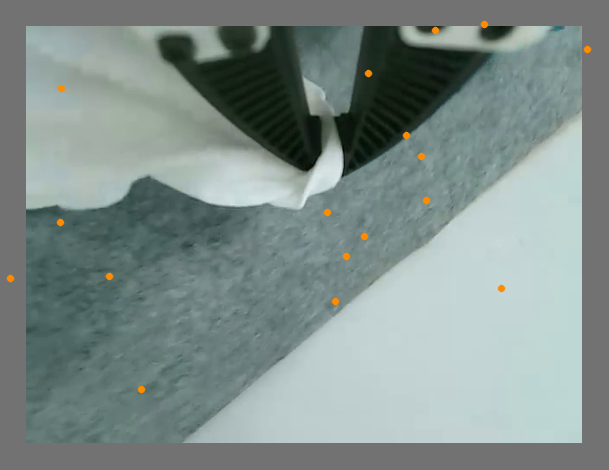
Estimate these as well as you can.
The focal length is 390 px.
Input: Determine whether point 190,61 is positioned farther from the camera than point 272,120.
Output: no
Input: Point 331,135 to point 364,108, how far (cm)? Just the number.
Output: 2.5
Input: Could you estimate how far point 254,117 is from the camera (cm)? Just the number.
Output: 10.0
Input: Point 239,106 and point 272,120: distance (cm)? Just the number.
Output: 1.0
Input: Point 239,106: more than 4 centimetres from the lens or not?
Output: yes
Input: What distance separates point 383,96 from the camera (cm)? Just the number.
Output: 9.5
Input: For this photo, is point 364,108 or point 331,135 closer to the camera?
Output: point 364,108
